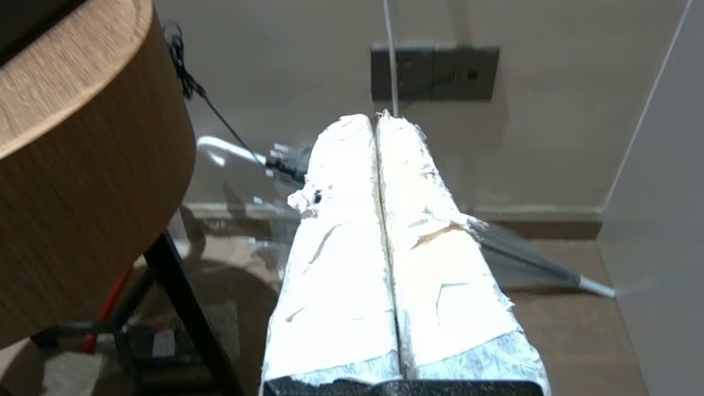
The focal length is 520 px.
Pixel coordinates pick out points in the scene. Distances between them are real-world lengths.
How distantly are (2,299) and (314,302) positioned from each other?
0.37m

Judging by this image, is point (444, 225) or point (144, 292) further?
point (144, 292)

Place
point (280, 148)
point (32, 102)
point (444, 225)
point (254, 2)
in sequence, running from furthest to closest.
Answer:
point (280, 148), point (254, 2), point (32, 102), point (444, 225)

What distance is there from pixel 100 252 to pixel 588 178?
755 millimetres

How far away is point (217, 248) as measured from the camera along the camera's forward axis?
3.365ft

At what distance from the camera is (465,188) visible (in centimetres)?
91.1

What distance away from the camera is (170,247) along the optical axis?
1.666 feet

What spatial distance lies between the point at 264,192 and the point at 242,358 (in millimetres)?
288

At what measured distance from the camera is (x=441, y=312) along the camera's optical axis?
0.255ft

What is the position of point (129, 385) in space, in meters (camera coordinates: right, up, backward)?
(-0.359, -0.302, -0.834)

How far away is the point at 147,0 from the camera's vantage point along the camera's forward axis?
0.42 metres

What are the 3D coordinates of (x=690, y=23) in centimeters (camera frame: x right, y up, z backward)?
(40.5, 20.9, -62.1)

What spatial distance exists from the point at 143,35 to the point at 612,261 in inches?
32.19

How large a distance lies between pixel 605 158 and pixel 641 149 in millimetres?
66

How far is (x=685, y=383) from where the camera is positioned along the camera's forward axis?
0.69 metres

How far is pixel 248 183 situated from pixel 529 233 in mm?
523

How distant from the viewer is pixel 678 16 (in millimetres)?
637

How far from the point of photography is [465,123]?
2.598 feet

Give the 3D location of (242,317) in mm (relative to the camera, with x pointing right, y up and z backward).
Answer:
(-197, -211, -928)

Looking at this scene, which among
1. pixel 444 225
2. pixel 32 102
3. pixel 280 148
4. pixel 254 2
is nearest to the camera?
pixel 444 225

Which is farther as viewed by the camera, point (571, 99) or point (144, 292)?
point (144, 292)

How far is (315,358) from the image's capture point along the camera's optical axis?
72 millimetres
